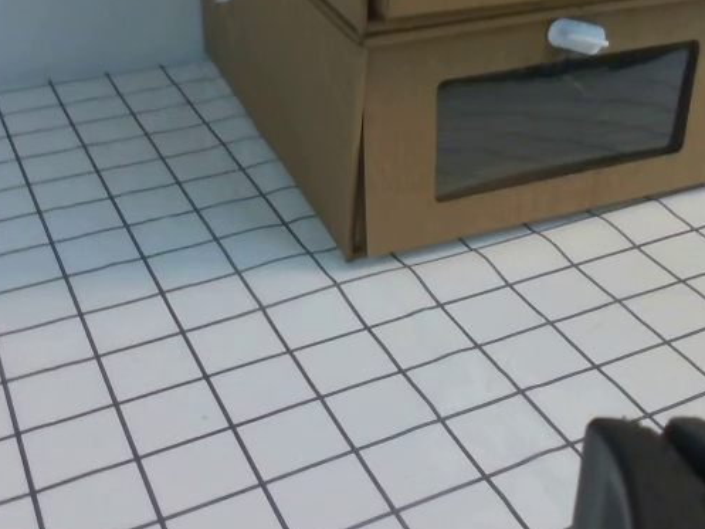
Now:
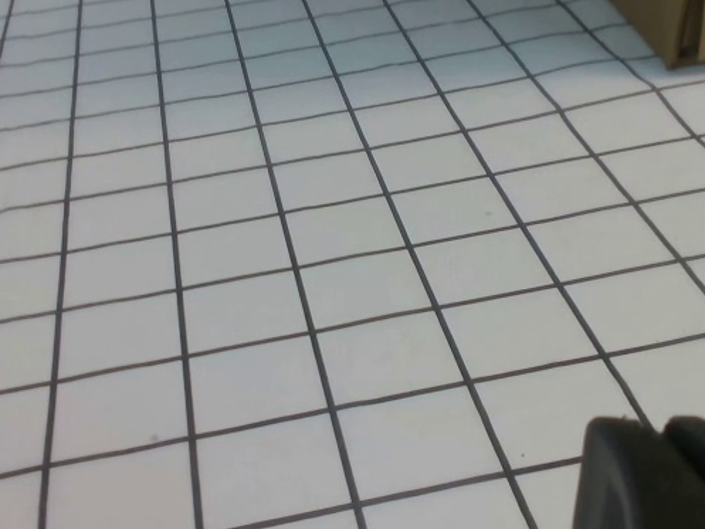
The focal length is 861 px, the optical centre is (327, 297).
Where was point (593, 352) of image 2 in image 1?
out of view
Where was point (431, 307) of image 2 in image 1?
[157, 519]
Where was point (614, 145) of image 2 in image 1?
[306, 340]
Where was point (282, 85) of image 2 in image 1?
[15, 290]
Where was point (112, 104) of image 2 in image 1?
out of view
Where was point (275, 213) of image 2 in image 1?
[12, 434]
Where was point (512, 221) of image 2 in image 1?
[225, 424]
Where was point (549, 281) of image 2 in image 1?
[255, 481]
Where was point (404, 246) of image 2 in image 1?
[133, 458]
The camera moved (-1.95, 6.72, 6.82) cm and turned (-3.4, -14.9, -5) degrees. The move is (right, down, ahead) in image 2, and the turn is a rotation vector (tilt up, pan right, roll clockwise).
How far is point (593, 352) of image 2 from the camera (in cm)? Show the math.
Match in image 1: out of view, so can't triangulate
Depth by eye ~ 29.3 cm
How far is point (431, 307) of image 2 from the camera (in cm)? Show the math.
Match in image 1: (157, 519)
Lens distortion: small
With the camera's turn undone = (157, 519) rotated by (3.4, 14.9, 5) degrees = (368, 456)
Disparity in y = 456 - 307 = 149 px
Pixels from centre = 456 - 297 = 159 px
Depth = (focal length * move down - pixels from centre * move ahead) / disparity = (861 * 6.72 - 159 * 6.82) / 149 = (5785.92 - 1084.38) / 149 = 4701.54 / 149 = 31.6 cm
